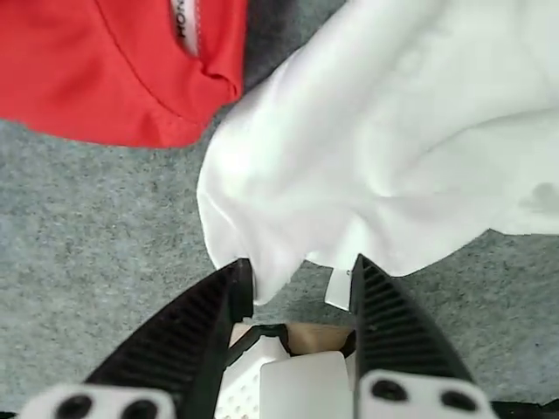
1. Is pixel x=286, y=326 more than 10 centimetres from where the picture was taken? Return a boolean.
True
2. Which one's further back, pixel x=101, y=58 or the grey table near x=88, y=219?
The grey table near x=88, y=219 sits farther back.
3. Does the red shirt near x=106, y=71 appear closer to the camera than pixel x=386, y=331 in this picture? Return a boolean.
False
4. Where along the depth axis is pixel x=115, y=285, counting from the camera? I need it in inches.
Roughly 7.7 inches.
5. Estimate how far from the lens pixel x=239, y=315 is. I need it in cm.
I'd estimate 12.1 centimetres.
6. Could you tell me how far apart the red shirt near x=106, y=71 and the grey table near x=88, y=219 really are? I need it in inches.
Just about 3.1 inches.
